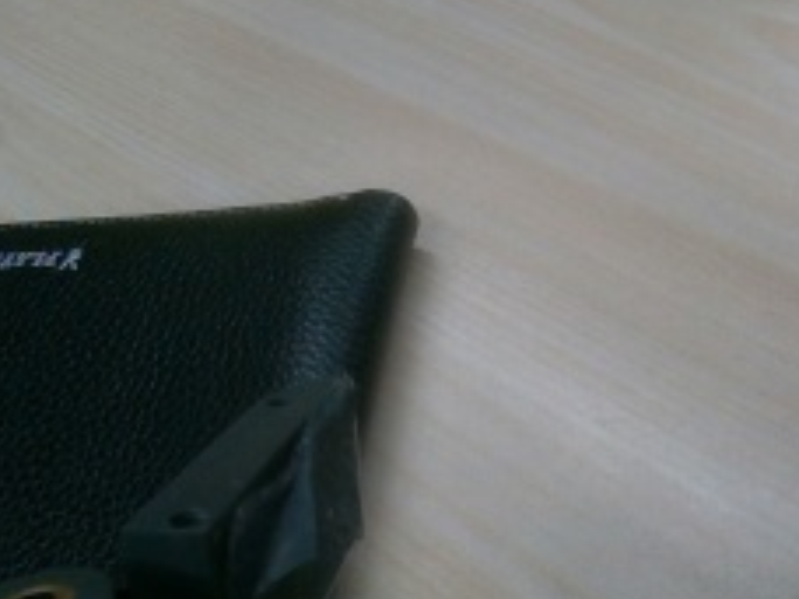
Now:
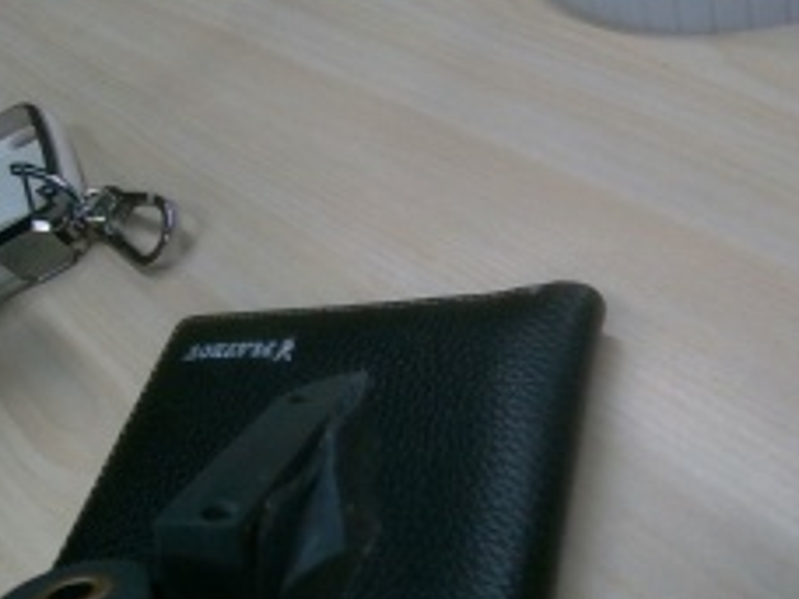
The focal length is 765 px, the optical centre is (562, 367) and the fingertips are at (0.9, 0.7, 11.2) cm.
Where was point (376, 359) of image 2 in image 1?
[172, 265]
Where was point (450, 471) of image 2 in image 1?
[244, 373]
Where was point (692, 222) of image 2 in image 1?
[511, 141]
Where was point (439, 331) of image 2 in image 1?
[241, 238]
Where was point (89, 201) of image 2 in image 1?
out of view
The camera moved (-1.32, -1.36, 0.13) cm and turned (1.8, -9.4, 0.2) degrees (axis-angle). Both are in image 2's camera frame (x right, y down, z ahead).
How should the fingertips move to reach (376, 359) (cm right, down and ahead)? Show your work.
In image 1: (172, 265)
Lens distortion: small
Corrected for the turn = (172, 265) rotated by (-1.8, 9.4, -0.2) degrees = (320, 296)
Parallax in y = 296 - 359 = -63 px
Pixels from centre = 296 - 367 = -71 px
Depth = (focal length · move down - pixels from centre · move ahead) / parallax = (765 · (-1.36) - (-71) · 0.13) / (-63) = (-1040.4 - (-9.23)) / (-63) = -1031.17 / (-63) = 16.4 cm
Right of the camera = (x - centre x) · depth / focal length = (376 - 562) · 16.4 / 765 = -4.0 cm
Down from the camera = (y - centre y) · depth / focal length = (359 - 367) · 16.4 / 765 = -0.2 cm
From the fingertips = (right, down, depth) - fingertips = (-4.0, -0.2, 16.4) - (0.9, 0.7, 11.2) = (-4.9, -0.9, 5.2) cm
Between the fingers? no
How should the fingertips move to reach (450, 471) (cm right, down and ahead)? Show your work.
In image 1: (244, 373)
Lens distortion: small
Corrected for the turn = (244, 373) rotated by (-1.8, 9.4, -0.2) degrees = (383, 397)
Parallax in y = 397 - 471 = -74 px
Pixels from centre = 397 - 367 = 30 px
Depth = (focal length · move down - pixels from centre · move ahead) / parallax = (765 · (-1.36) - 30 · 0.13) / (-74) = (-1040.4 - 3.9) / (-74) = -1044.3 / (-74) = 14.1 cm
Right of the camera = (x - centre x) · depth / focal length = (450 - 562) · 14.1 / 765 = -2.1 cm
Down from the camera = (y - centre y) · depth / focal length = (471 - 367) · 14.1 / 765 = 1.9 cm
From the fingertips = (right, down, depth) - fingertips = (-2.1, 1.9, 14.1) - (0.9, 0.7, 11.2) = (-3.0, 1.2, 2.9) cm
Between the fingers? no
